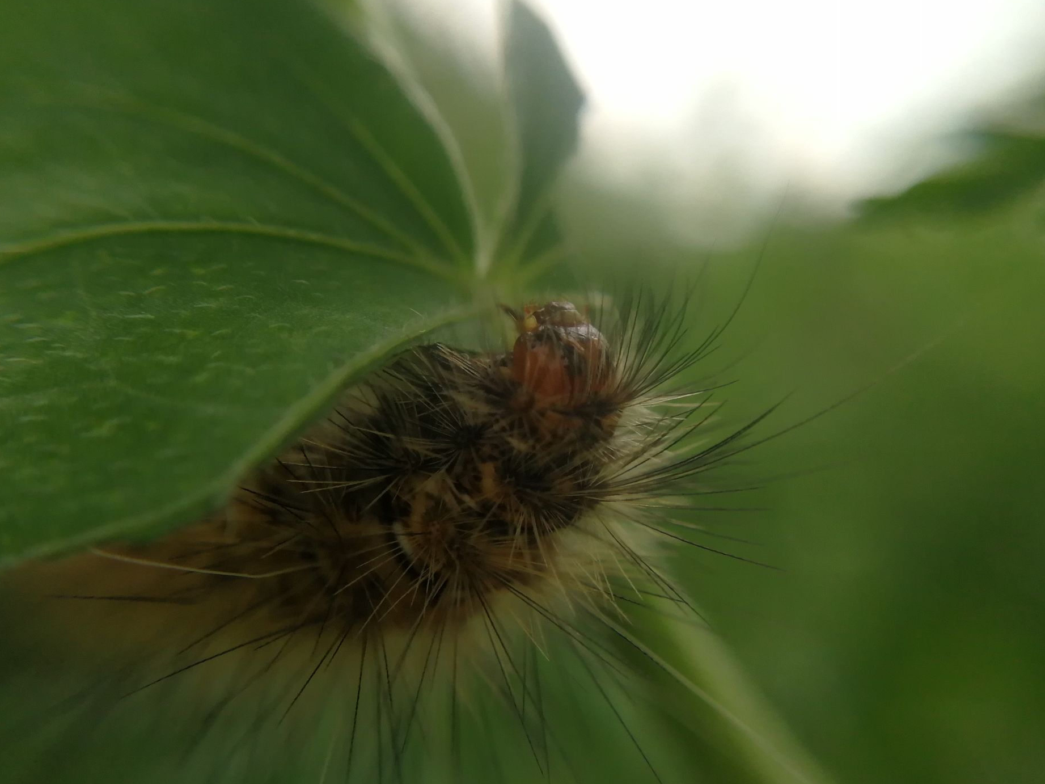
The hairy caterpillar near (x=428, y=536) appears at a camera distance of 3.3 cm.
